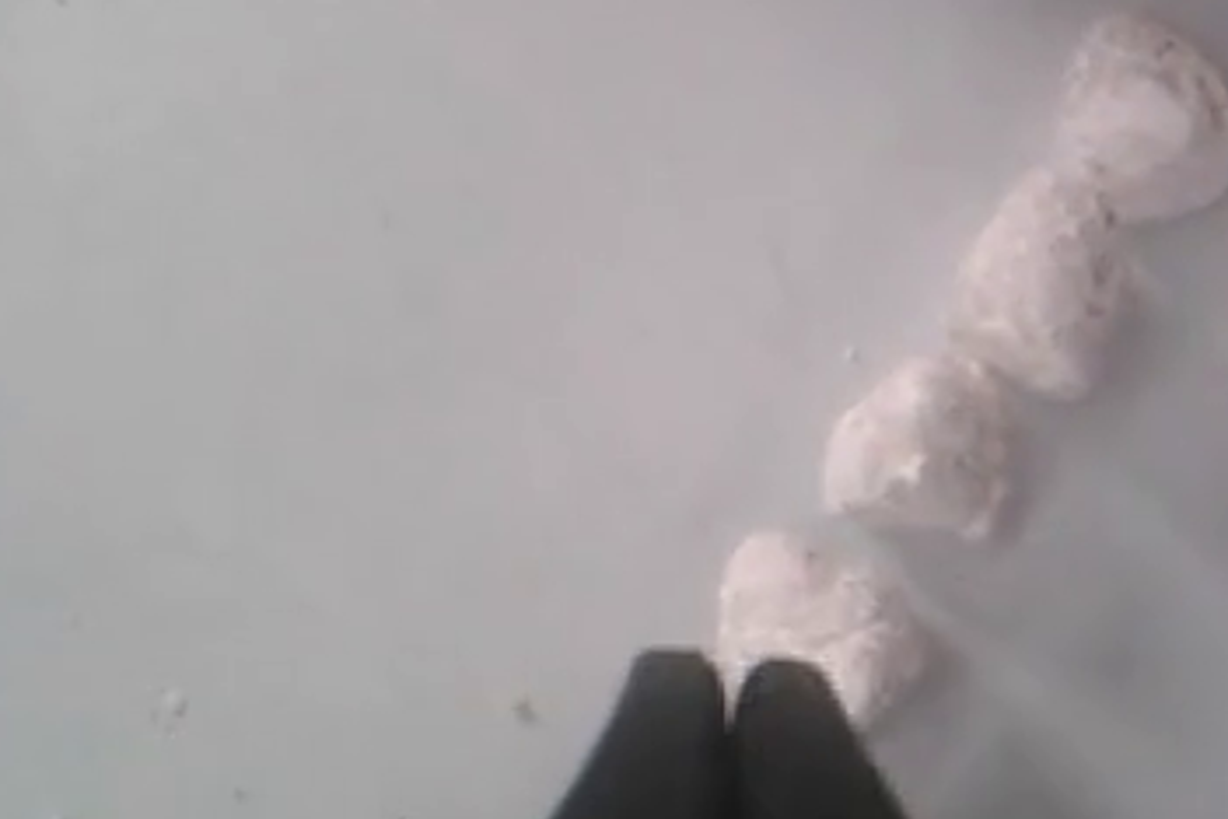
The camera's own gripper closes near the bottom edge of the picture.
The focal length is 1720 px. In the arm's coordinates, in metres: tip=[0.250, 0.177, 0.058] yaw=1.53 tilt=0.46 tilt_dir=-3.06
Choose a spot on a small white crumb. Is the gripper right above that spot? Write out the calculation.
Small white crumb: pixel (925, 446)
Where the gripper would land: (744, 734)
Offset right in the picture: about 0.017 m
Offset up in the picture: about 0.028 m
Picture right, in the arm's axes = (cos(yaw), sin(yaw)) = (cos(1.53), sin(1.53)) = (0.041, 0.999)
Picture up, in the arm's axes = (-sin(yaw), cos(yaw)) = (-0.999, 0.041)
Move = offset right * picture right + offset up * picture up = 0.017 * (0.041, 0.999) + 0.028 * (-0.999, 0.041) = (-0.027, 0.018) m
Goal = tip + move = (0.250, 0.177) + (-0.027, 0.018) = (0.223, 0.195) m
Distance to move = sqrt((-0.027)^2 + 0.018^2) = 0.032 m
Lined up (within 0.02 m)? 0.032 >= 0.02, so no
